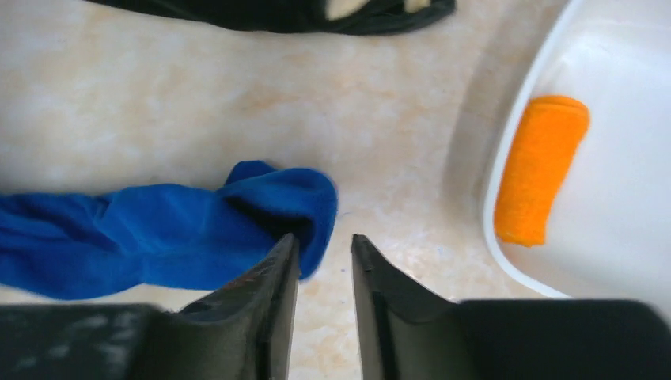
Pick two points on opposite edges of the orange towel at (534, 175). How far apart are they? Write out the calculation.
True span ≈ 13.4 cm
Endpoints: (509, 242), (565, 96)
Span in the image = √((565 − 509)² + (242 − 96)²) = 156 px
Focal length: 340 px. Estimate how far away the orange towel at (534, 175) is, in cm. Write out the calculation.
Distance = focal length × true span ÷ span in the image = 340 × 13.4 ÷ 156 = 29.2 cm
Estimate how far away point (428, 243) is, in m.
0.357
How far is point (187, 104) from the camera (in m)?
0.360
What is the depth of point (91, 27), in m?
0.359
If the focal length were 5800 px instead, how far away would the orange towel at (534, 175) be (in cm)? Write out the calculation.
Distance = focal length × true span ÷ span in the image = 5800 × 13.4 ÷ 156 = 498.2 cm
